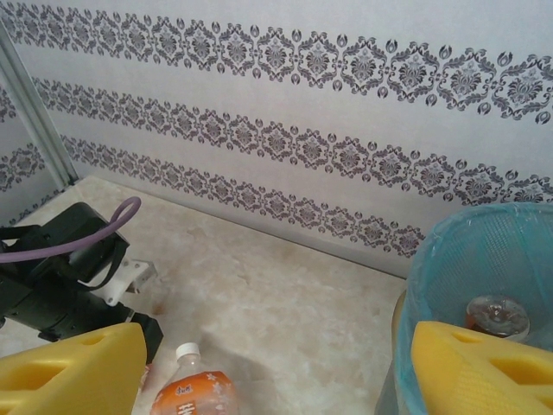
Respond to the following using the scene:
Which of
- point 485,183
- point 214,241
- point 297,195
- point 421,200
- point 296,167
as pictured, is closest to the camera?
point 485,183

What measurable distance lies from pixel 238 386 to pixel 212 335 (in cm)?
8.7

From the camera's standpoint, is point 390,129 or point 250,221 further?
point 250,221

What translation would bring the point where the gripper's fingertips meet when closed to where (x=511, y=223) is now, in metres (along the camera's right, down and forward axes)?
(0.211, -0.024, 0.211)

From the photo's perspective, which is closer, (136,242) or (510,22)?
(510,22)

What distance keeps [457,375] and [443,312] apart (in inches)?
12.97

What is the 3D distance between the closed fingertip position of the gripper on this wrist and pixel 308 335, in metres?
0.453

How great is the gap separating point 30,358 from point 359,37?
17.17 inches

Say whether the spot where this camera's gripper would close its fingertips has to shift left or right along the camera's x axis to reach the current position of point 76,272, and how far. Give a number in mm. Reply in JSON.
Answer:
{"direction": "left", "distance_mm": 200}

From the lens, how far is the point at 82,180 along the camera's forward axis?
0.825 m

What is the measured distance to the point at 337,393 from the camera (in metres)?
0.453

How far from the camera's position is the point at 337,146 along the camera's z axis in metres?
0.508

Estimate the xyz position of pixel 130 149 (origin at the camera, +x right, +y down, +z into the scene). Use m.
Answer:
(-0.308, -0.130, 0.711)

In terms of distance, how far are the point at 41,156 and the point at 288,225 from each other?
0.614m

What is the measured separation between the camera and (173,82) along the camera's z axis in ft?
1.831

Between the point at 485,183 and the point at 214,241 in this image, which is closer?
the point at 485,183

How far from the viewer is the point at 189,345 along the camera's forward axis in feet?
1.485

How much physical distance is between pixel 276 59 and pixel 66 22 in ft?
1.279

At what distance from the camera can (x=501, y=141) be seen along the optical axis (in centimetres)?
40.9

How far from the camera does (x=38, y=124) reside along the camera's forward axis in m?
0.752

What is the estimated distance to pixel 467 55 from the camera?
1.213ft

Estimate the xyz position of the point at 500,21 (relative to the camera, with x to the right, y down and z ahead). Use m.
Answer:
(0.227, -0.192, 0.340)

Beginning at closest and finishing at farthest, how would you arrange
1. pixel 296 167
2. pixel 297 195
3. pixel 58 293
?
pixel 58 293
pixel 296 167
pixel 297 195

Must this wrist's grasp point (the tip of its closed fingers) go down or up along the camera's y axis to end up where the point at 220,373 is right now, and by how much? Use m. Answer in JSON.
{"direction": "down", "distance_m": 0.162}

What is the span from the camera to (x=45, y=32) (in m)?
0.602

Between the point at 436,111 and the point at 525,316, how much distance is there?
25.0 centimetres

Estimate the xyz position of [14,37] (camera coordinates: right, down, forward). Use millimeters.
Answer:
(-501, -331, 643)
